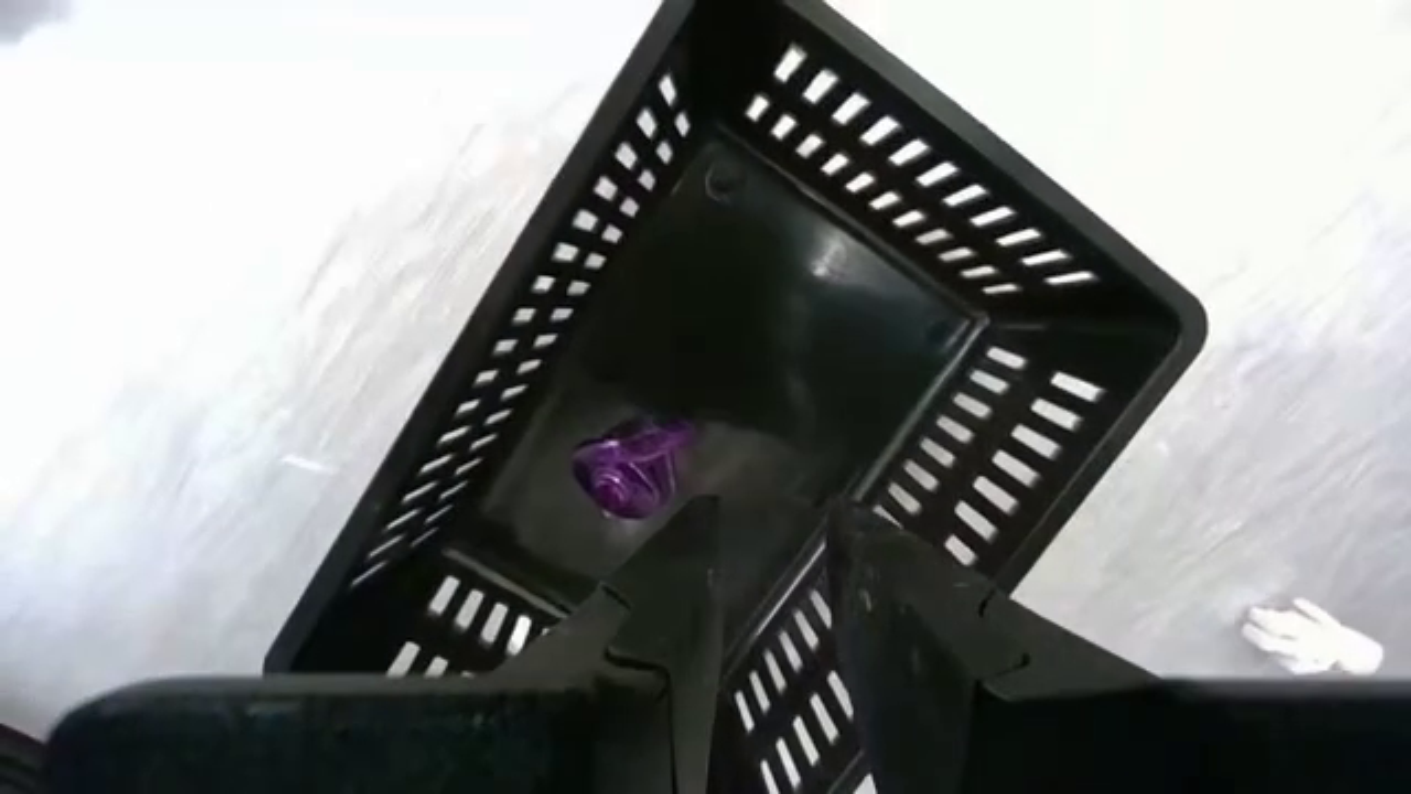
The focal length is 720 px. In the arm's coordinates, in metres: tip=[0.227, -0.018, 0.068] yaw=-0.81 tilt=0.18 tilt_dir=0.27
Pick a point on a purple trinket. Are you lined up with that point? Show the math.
Purple trinket: at (633, 468)
Spot straight below the gripper: (728, 426)
Error right in the picture ≈ -0.025 m
Error up in the picture ≈ -0.010 m
Picture right, in the arm's axes = (cos(yaw), sin(yaw)) = (cos(-0.81), sin(-0.81)) = (0.689, -0.724)
Picture up, in the arm's axes = (-sin(yaw), cos(yaw)) = (0.724, 0.689)
Move = error right · picture right + error up · picture up = -0.025 · (0.689, -0.724) + (-0.010) · (0.724, 0.689) = (-0.024, 0.011) m
New position = tip + move = (0.227, -0.018) + (-0.024, 0.011) = (0.203, -0.007) m
Length of the move = √((-0.024)² + 0.011²) = 0.026 m
Lined up (within 0.02 m)? 0.026 ≥ 0.02, so no
